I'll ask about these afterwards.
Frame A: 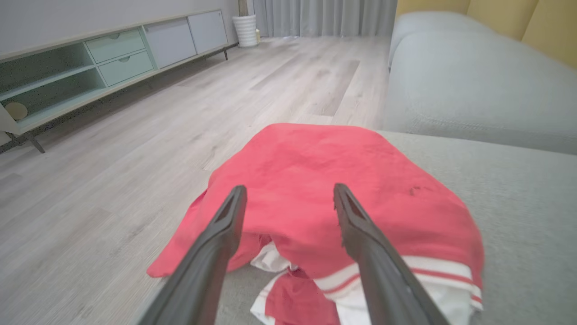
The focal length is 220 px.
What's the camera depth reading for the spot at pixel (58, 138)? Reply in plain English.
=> Roughly 131.1 centimeters from the viewpoint.
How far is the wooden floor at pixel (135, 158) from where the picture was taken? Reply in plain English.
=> Roughly 107.2 centimeters from the viewpoint.
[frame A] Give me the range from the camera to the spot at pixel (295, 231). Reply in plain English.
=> It's about 15.1 centimeters away.
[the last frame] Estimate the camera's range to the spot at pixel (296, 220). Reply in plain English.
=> I'd estimate 15.6 centimeters.
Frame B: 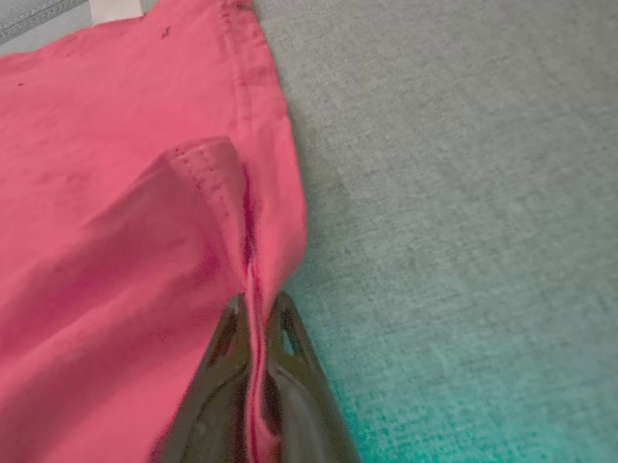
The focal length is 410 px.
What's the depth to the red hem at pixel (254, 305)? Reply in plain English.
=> 9.2 centimeters or so.
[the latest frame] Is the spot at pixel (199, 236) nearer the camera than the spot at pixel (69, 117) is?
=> yep
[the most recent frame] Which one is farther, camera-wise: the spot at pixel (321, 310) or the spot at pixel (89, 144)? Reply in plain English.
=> The spot at pixel (89, 144) is farther.
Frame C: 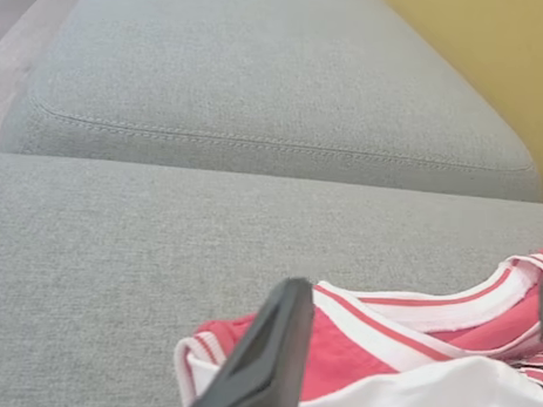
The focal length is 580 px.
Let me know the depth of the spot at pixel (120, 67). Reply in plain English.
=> 60.2 centimeters, roughly.
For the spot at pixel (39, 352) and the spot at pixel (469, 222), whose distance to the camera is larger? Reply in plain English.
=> The farther one is the spot at pixel (469, 222).
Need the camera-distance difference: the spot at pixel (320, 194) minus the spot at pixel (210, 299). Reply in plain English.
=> Estimated 12.5 centimeters.
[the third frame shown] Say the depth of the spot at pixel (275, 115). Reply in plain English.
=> Depth: 57.8 centimeters.
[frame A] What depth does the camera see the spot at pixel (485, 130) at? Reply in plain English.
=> Depth: 44.4 centimeters.
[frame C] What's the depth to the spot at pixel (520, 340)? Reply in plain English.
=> 23.7 centimeters from the camera.
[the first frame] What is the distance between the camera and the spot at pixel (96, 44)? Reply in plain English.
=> It's 133.2 centimeters away.
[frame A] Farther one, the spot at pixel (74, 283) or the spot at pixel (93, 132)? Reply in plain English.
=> It would be the spot at pixel (93, 132).
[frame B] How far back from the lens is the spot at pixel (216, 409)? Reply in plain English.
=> 6.6 centimeters, roughly.
